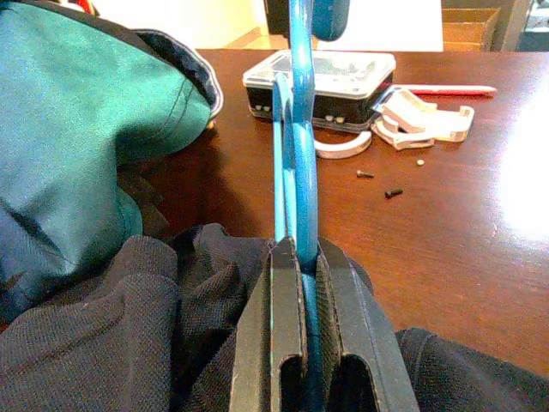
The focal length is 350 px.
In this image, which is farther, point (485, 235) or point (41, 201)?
point (485, 235)

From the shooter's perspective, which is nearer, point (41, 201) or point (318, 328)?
point (318, 328)

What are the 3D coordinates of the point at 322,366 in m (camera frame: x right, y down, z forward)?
(0.011, 0.037, 0.075)

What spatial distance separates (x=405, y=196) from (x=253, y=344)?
24.2 centimetres

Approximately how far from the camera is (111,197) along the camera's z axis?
0.522 ft

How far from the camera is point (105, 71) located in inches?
7.19

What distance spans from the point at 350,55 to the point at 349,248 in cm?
26.4

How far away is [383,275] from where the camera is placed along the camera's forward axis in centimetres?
22.3

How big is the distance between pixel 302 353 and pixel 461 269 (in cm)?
19.0

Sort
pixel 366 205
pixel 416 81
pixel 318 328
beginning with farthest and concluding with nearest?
pixel 416 81
pixel 366 205
pixel 318 328

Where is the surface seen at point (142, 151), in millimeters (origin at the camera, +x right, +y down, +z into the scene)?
(-68, -25, 184)

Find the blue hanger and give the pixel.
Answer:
(294, 172)

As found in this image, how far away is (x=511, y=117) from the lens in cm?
34.6

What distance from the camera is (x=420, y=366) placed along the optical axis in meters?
0.10

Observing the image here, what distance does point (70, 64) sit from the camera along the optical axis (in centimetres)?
17.2

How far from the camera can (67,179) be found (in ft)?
0.48

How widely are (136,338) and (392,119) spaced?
311 mm

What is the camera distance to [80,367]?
10.6 cm
